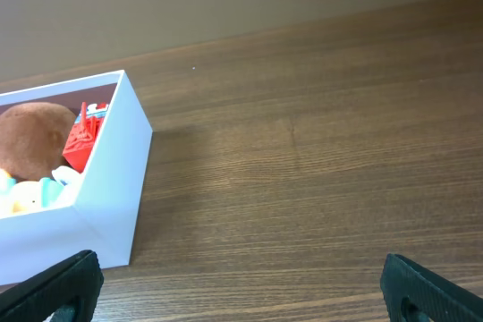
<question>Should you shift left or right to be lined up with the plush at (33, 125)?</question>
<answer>Left</answer>
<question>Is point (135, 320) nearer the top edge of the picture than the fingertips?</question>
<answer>No</answer>
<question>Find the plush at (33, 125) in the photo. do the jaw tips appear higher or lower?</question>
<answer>Lower</answer>
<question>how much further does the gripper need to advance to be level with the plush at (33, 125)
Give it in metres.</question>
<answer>0.207 m</answer>
